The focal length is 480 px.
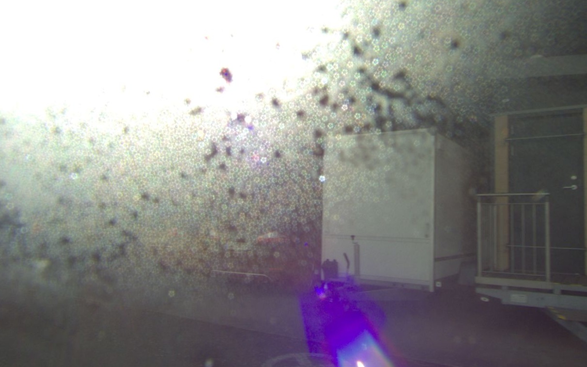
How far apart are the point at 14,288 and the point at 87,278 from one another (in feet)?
4.85

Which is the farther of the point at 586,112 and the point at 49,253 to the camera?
the point at 49,253

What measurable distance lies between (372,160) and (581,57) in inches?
103

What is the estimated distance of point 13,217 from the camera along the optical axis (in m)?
10.7

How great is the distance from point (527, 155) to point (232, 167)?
1934cm

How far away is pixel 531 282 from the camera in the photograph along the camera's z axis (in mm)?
5091

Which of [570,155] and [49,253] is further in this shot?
[49,253]

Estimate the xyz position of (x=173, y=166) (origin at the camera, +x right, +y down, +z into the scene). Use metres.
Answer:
(-6.85, -0.93, 26.81)

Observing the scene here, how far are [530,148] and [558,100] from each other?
63 centimetres

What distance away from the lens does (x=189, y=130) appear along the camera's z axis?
1792cm

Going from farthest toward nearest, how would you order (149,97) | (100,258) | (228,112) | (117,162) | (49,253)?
(117,162), (228,112), (149,97), (100,258), (49,253)

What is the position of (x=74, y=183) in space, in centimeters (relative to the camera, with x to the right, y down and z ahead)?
(-518, 0, 1111)

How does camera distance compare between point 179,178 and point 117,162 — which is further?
point 117,162

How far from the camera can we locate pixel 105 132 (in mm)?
21151

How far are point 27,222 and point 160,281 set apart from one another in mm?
3674

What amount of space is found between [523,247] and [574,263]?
0.57m

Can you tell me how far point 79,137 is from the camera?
2222 centimetres

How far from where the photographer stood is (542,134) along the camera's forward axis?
241 inches

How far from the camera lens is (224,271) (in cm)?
776

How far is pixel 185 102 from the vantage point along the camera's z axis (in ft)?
52.9

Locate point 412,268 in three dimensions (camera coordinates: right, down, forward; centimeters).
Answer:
(145, 101, 589)

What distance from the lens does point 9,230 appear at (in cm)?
1085

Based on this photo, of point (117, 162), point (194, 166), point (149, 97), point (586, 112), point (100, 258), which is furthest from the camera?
point (117, 162)
